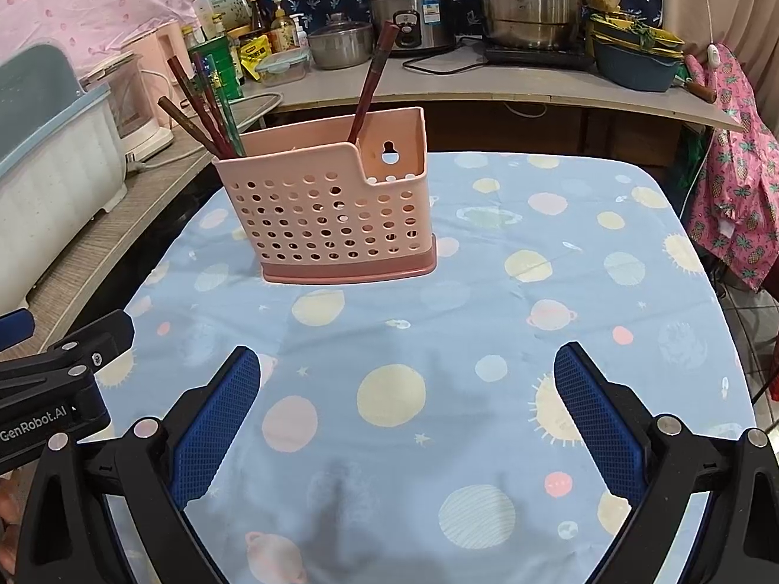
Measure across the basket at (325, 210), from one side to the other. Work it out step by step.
Actual span ~ 15.8 cm
Edge pixels: (316, 120), (337, 283)
Span in the image = sqrt((337 - 316)**2 + (283 - 120)**2) = 164 px
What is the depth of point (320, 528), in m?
0.186
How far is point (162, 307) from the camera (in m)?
0.355
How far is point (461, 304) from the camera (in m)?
0.318
